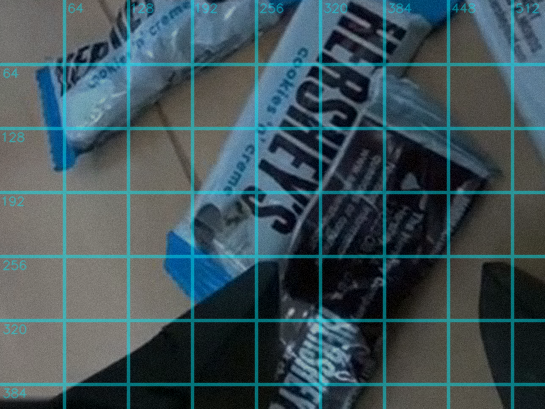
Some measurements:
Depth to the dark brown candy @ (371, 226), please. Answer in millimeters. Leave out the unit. 109
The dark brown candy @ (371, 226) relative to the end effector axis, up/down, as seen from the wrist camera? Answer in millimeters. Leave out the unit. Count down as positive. -11
